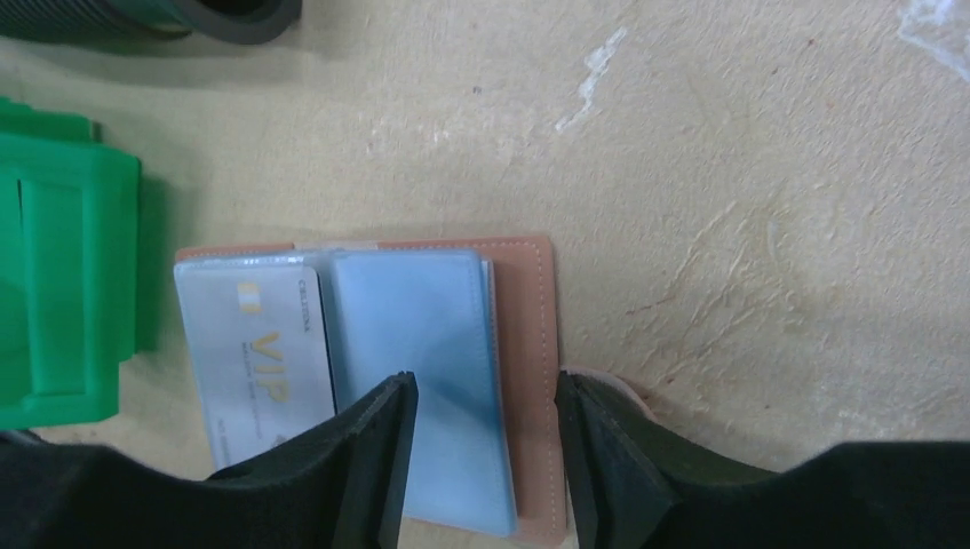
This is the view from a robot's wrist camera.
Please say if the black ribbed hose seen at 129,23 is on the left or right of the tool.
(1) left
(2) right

(1) left

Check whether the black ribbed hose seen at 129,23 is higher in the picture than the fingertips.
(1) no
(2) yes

(2) yes

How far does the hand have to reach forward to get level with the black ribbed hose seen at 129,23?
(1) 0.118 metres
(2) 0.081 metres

(2) 0.081 metres

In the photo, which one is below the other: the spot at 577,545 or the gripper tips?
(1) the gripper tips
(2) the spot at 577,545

(2) the spot at 577,545

